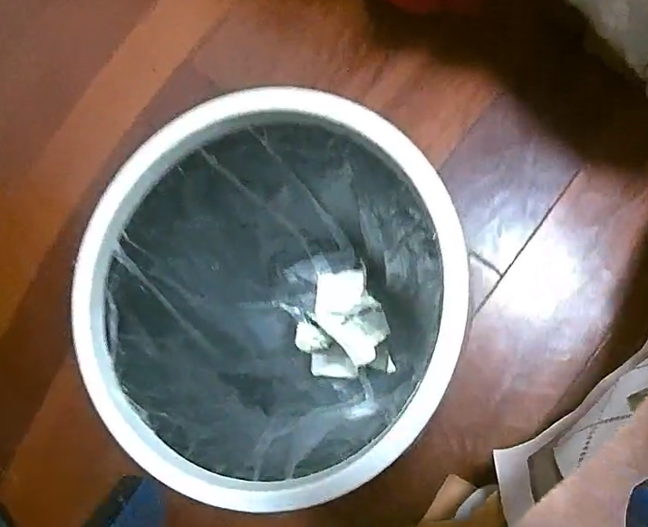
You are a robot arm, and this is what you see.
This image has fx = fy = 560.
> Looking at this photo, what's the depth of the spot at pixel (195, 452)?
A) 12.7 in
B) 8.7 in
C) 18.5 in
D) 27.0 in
A
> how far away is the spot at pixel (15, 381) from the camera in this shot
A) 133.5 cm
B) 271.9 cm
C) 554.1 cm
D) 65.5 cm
D
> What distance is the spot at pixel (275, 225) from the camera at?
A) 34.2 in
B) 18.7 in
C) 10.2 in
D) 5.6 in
B
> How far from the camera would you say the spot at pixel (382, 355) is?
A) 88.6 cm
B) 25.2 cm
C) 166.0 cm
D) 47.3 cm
D
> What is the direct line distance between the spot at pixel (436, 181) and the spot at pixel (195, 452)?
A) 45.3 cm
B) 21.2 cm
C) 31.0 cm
B
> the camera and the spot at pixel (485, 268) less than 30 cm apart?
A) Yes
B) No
B
